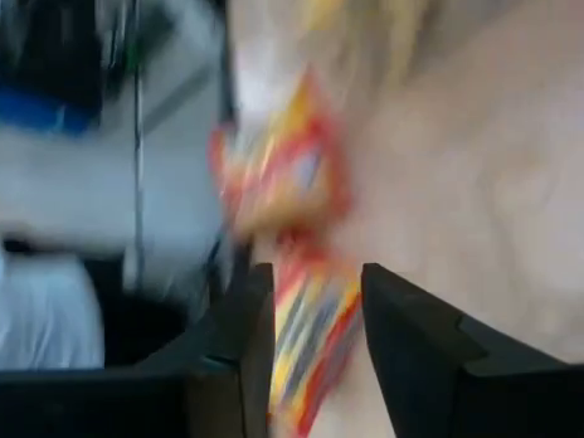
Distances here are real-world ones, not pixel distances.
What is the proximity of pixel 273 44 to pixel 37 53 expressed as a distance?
8.811ft

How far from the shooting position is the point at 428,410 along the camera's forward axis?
0.071 metres

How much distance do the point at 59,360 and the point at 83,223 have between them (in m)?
2.302

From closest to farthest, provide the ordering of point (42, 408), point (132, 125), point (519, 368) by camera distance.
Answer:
point (42, 408) < point (519, 368) < point (132, 125)

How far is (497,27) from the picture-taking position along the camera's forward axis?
0.282 m

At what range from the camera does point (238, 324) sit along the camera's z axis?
0.236ft

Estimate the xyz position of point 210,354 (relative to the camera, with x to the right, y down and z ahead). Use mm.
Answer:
(-12, 20, 62)

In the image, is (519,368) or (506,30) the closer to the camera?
(519,368)

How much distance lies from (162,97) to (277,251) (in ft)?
7.265

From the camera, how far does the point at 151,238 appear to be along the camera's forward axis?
216.9cm

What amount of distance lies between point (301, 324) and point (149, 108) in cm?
243.7

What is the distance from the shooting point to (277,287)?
0.334m

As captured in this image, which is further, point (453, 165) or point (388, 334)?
point (453, 165)

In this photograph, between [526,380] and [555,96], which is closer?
[526,380]

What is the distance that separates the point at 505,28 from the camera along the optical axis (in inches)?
10.97

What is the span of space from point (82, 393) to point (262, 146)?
1.051 ft

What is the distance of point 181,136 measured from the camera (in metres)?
2.132

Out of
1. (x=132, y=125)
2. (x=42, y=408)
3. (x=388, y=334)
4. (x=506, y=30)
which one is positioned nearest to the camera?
(x=42, y=408)

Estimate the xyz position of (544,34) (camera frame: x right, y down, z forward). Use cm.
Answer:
(16.0, -11.7, 26.1)

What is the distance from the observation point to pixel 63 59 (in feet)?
8.435

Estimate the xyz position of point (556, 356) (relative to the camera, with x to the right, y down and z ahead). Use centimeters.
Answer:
(14.8, 7.7, 23.1)

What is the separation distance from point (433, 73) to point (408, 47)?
0.092ft

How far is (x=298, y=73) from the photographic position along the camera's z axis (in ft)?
1.345
